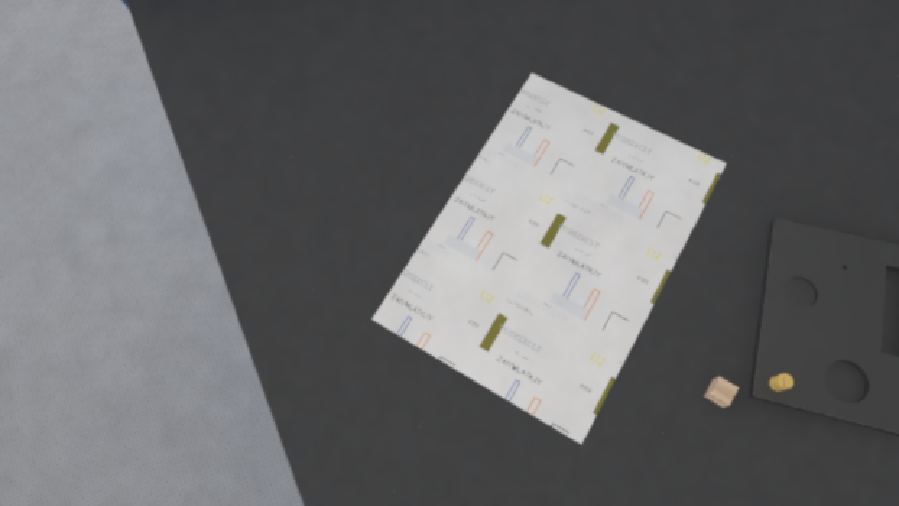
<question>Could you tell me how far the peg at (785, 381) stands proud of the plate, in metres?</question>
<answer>roughly 0.017 m</answer>
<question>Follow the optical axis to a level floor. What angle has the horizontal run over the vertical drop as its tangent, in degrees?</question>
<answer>roughly 19 deg</answer>
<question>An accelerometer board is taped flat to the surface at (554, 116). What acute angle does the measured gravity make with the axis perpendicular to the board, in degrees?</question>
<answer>roughly 0 deg</answer>
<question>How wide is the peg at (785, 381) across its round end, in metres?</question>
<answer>roughly 0.012 m</answer>
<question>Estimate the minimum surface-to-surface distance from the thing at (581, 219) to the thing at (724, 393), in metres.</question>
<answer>roughly 0.070 m</answer>
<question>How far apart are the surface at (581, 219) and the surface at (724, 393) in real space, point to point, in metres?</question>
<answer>roughly 0.193 m</answer>
